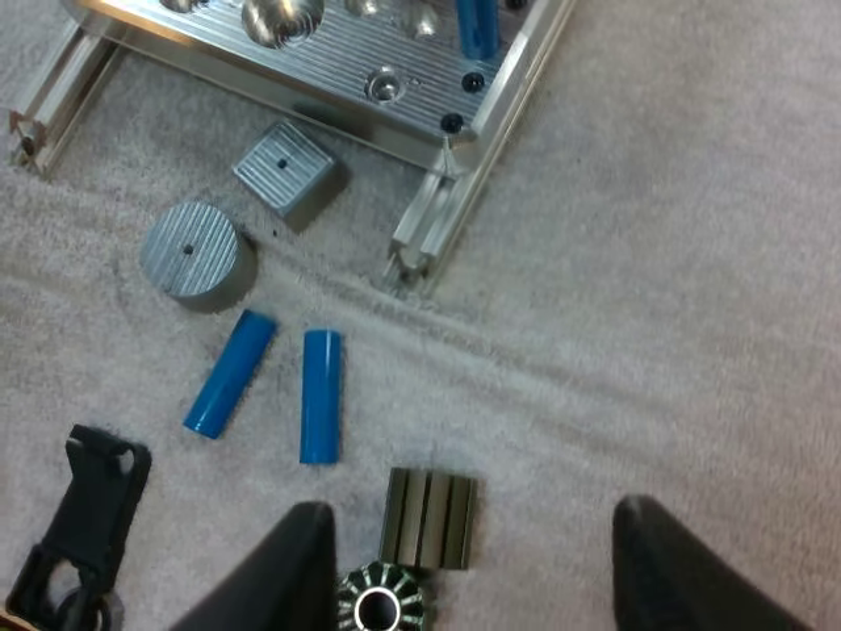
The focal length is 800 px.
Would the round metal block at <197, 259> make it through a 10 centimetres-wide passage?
Yes
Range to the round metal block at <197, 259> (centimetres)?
About 39.2 centimetres
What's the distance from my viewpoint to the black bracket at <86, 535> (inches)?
About 14.9 inches
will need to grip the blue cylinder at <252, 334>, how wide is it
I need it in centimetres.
About 1.8 centimetres
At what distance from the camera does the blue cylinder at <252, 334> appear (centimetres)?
About 39.3 centimetres
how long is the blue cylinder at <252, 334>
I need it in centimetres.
About 6.4 centimetres
